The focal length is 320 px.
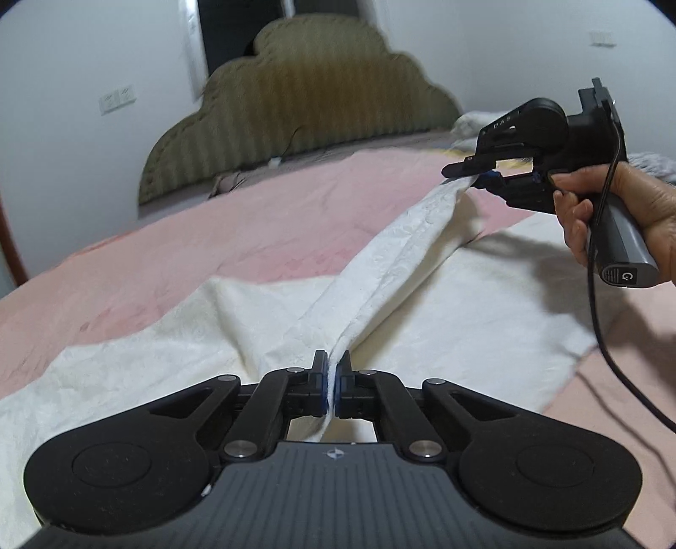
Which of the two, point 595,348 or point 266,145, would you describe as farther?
point 266,145

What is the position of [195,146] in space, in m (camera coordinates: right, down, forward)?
(-0.637, -0.629, 1.229)

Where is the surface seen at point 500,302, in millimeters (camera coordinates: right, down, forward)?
(121, 14, 204)

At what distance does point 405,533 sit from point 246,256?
1.123 feet

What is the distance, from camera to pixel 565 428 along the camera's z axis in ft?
0.187

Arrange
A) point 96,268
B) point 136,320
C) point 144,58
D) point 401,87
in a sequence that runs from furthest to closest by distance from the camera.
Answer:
point 401,87
point 144,58
point 96,268
point 136,320

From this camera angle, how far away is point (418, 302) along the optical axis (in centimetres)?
21.7

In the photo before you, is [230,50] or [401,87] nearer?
[230,50]

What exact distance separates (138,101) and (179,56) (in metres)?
0.290

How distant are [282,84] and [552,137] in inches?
58.46

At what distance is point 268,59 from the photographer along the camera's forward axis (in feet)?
4.005

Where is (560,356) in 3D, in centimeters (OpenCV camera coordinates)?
(13.6, 4.4, 14.8)

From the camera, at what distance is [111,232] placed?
1197 mm

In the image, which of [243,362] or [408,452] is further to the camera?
[243,362]

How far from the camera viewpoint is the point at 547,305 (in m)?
0.187

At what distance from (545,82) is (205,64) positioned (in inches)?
76.38

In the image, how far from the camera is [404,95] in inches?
66.02

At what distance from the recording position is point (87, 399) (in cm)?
18.2

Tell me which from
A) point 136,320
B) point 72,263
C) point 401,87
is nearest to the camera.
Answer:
point 136,320

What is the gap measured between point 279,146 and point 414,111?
0.960 metres

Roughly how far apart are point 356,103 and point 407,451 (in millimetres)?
1823

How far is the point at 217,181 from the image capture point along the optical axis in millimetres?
1275

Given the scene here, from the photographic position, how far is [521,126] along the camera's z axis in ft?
0.647
